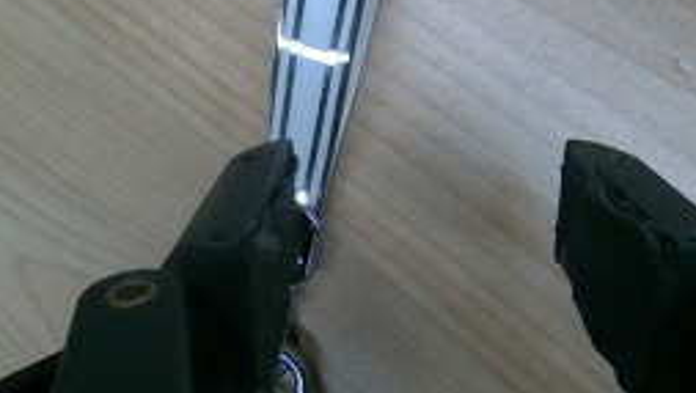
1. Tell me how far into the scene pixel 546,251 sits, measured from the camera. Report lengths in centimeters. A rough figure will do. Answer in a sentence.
The distance from the camera to pixel 546,251 comes out to 13 cm.
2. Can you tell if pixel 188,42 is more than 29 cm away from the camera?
no
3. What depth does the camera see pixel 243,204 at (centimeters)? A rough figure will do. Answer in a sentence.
Seen from the camera, pixel 243,204 lies at a depth of 8 cm.
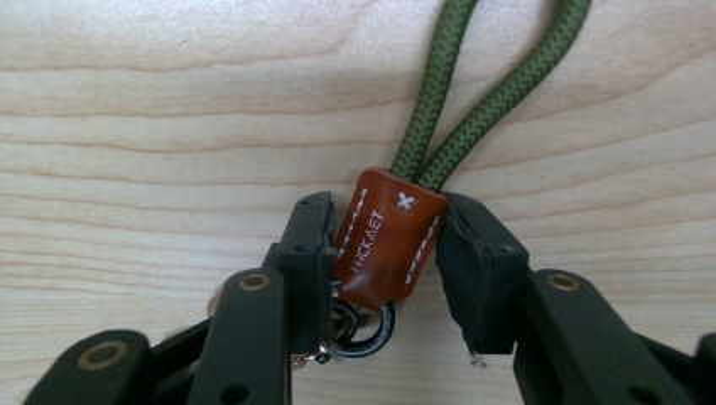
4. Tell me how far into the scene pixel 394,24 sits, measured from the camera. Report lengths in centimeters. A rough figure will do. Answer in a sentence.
The distance from the camera to pixel 394,24 comes out to 9 cm.
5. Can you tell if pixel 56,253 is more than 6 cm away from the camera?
yes
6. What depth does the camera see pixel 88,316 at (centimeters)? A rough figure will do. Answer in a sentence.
Seen from the camera, pixel 88,316 lies at a depth of 12 cm.
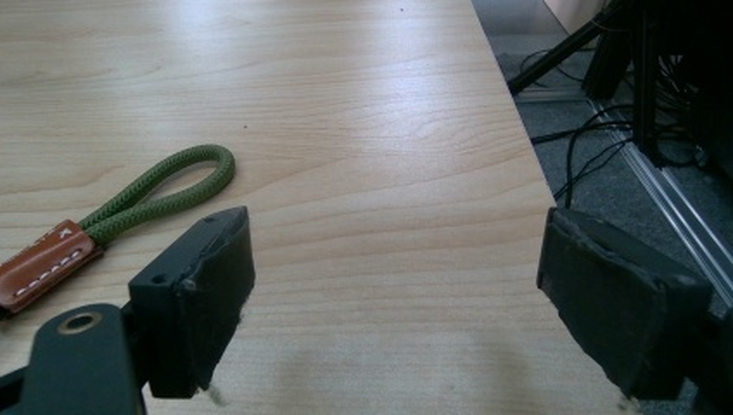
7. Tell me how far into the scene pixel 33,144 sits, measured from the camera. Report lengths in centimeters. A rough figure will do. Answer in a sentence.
The distance from the camera to pixel 33,144 comes out to 20 cm.
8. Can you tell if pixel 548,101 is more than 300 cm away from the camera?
no
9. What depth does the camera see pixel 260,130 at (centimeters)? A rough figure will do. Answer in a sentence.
Seen from the camera, pixel 260,130 lies at a depth of 19 cm.
